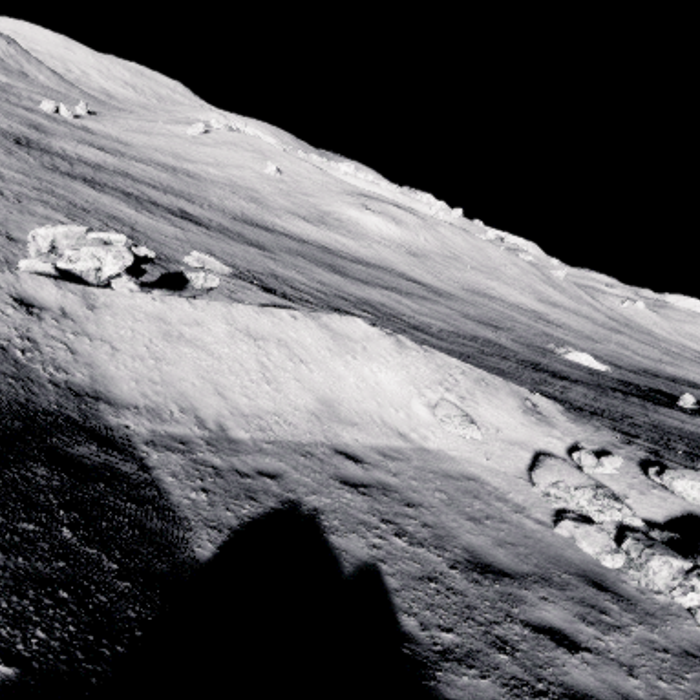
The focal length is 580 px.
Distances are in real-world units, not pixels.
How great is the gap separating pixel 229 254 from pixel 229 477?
46137mm

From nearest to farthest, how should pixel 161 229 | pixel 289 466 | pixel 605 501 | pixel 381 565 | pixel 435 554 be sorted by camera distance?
pixel 381 565, pixel 435 554, pixel 289 466, pixel 605 501, pixel 161 229

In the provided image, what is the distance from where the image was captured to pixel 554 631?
647 centimetres

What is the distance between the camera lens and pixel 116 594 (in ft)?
14.0

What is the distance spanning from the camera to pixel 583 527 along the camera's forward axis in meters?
9.30

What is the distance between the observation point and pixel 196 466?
7.38 m

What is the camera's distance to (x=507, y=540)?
8411 millimetres

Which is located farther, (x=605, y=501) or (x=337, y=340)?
(x=337, y=340)

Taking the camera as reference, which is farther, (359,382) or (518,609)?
(359,382)

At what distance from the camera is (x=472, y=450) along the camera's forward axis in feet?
37.9

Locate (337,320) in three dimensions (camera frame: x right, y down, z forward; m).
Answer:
(-0.34, -0.59, 13.39)

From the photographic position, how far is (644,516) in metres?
10.4

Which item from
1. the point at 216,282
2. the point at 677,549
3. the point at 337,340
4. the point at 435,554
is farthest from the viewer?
the point at 216,282

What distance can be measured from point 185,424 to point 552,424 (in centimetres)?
805

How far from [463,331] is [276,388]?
5084 centimetres

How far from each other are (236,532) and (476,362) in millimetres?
38164

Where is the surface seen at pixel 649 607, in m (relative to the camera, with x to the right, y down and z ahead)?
(3.90, 3.41, 7.85)

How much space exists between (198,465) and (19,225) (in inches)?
1329

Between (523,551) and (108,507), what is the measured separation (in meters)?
5.70

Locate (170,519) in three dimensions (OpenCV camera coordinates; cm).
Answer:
(-193, 184, 594)

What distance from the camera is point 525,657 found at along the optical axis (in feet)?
19.0

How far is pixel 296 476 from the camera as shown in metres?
8.14
